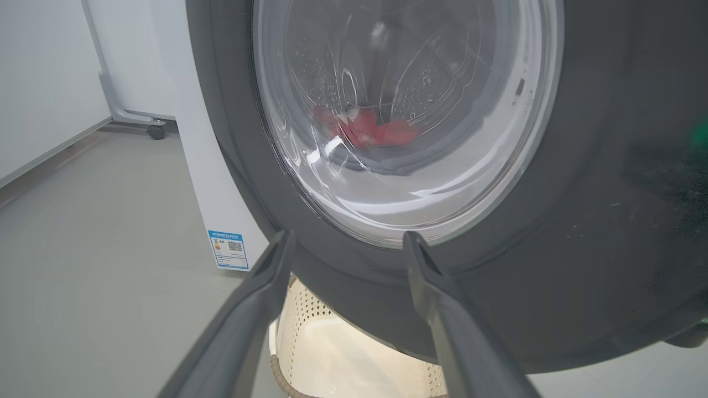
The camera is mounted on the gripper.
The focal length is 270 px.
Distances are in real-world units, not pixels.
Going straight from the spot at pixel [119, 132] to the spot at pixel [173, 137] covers 17 centimeters.
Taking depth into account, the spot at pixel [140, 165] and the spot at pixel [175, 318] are 56 centimeters apart.
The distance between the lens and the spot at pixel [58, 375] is 38 centimeters.
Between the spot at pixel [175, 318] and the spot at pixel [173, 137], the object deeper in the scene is the spot at pixel [173, 137].
